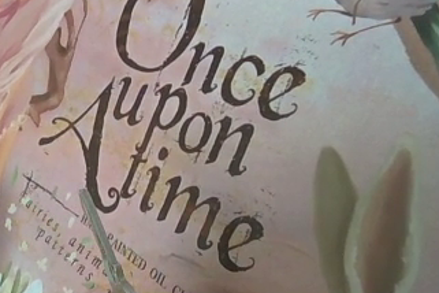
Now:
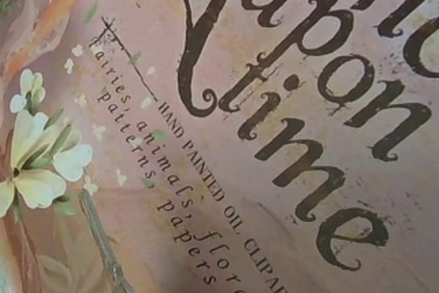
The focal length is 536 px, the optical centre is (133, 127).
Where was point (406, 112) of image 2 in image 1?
moved
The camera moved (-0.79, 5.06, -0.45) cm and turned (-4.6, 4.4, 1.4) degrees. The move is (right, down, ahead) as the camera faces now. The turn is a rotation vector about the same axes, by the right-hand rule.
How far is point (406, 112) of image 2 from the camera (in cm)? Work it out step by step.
Match in image 1: it moved, so can't triangulate
Depth ≈ 8.0 cm
